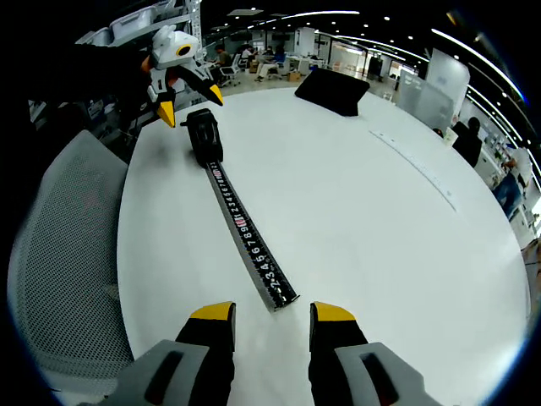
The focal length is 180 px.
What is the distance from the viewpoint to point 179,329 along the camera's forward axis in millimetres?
130

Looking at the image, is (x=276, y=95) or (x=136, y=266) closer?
(x=136, y=266)

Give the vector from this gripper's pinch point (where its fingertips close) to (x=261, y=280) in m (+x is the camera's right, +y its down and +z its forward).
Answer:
(-0.014, 0.001, 0.037)

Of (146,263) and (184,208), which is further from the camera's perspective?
(184,208)

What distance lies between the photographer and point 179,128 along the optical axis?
1.360 ft

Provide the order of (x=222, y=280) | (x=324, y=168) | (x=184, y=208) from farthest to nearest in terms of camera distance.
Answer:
1. (x=324, y=168)
2. (x=184, y=208)
3. (x=222, y=280)

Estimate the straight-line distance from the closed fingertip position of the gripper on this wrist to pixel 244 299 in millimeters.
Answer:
43

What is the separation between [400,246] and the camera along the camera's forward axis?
177 millimetres

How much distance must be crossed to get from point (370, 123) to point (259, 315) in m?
0.505

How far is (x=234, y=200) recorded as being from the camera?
223mm

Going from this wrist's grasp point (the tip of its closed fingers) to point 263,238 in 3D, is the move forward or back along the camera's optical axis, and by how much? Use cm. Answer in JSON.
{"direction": "forward", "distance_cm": 6.5}

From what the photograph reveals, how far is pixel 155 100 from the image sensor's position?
0.209m

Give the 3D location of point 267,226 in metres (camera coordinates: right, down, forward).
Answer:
(-0.005, 0.013, 0.200)

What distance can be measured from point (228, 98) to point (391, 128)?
0.567 metres

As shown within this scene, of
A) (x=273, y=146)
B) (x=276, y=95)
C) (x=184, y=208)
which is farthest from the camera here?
(x=276, y=95)

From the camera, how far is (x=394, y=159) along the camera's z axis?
0.926 feet

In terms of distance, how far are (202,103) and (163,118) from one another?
1.423 ft

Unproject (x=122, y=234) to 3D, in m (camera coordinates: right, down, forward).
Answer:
(-0.216, 0.030, 0.192)

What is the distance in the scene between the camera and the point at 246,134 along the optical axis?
1.132 feet

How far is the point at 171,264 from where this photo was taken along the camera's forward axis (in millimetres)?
171

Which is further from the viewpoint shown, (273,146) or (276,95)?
(276,95)

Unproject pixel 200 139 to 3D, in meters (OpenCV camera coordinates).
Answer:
(-0.117, -0.121, 0.259)

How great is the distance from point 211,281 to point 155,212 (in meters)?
0.135

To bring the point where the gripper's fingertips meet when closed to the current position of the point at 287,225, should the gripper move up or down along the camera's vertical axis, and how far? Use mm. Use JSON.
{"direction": "up", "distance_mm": 49}

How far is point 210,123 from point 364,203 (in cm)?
26.7

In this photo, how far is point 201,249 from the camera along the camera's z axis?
0.596 ft

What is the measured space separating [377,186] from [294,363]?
0.822 feet
